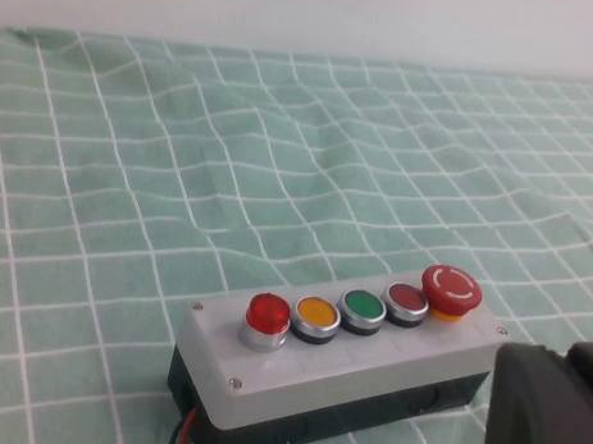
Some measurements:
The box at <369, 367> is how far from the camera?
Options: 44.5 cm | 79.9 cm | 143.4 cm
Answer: 44.5 cm
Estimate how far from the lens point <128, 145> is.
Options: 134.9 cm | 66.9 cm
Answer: 66.9 cm
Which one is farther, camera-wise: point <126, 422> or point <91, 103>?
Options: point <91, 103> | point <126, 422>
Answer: point <91, 103>
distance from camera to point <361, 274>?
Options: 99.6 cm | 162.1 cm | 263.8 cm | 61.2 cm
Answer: 61.2 cm
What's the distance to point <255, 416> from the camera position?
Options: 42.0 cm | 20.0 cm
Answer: 42.0 cm
